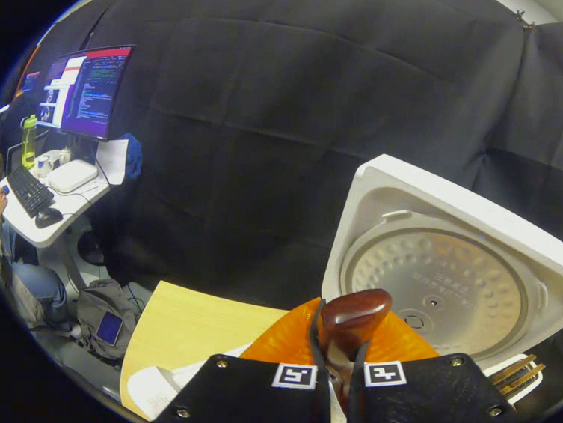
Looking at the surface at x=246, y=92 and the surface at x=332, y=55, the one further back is the surface at x=246, y=92.
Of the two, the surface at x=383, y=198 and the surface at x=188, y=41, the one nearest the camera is the surface at x=383, y=198.
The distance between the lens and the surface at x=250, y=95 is 724mm.
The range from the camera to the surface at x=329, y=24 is 555mm.
